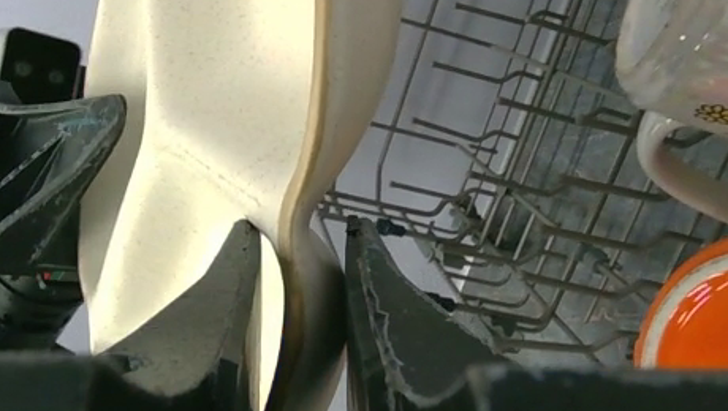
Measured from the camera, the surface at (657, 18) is 21.4 cm away.
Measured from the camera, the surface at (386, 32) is 12.4 cm away.
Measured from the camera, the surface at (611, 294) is 42.6 cm away.
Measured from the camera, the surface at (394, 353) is 7.9 cm away.
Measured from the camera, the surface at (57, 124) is 25.0 cm away.
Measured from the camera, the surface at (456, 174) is 62.3 cm away.
